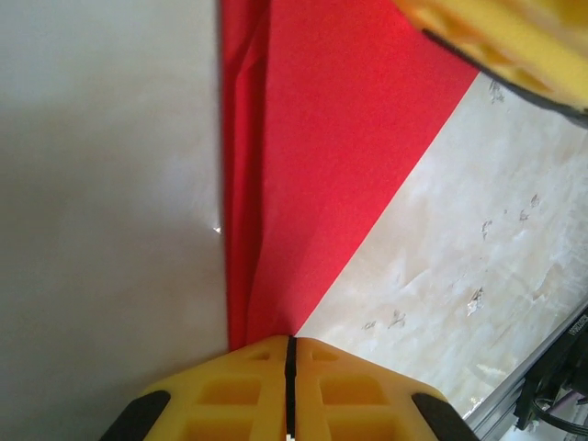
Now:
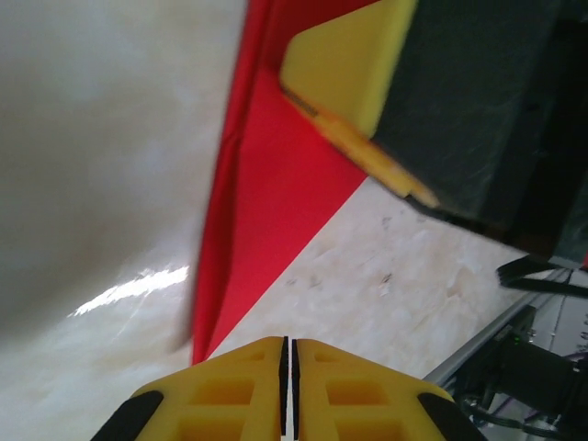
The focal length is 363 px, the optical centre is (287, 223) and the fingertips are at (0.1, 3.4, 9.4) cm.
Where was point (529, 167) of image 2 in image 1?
out of view
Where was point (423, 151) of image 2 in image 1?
out of view
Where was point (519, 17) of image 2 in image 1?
out of view
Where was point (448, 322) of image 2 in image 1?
[529, 326]
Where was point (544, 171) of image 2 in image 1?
out of view
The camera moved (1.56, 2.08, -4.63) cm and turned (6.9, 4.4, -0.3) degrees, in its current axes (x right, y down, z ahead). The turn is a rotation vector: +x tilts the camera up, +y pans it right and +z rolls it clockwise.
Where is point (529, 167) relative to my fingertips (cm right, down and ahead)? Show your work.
In image 1: out of view, so can't triangulate
Estimated depth ≈ 9.4 cm
Right of the camera = (x - centre x) · depth / focal length = (529 - 287) · 9.4 / 363 = 6.3 cm
Down from the camera = (y - centre y) · depth / focal length = (167 - 223) · 9.4 / 363 = -1.5 cm
Offset = (right, down, depth) - fingertips = (6.3, -1.5, 9.4) - (0.1, 3.4, 9.4) = (6.2, -4.9, 0.0) cm
Would the fingertips close on that exact spot? no
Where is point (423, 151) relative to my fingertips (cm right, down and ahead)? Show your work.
In image 1: out of view, so can't triangulate
Estimated depth ≈ 8.9 cm
Right of the camera = (x - centre x) · depth / focal length = (423 - 287) · 8.9 / 363 = 3.3 cm
Down from the camera = (y - centre y) · depth / focal length = (151 - 223) · 8.9 / 363 = -1.8 cm
Offset = (right, down, depth) - fingertips = (3.3, -1.8, 8.9) - (0.1, 3.4, 9.4) = (3.2, -5.2, -0.5) cm
Would the fingertips close on that exact spot? no
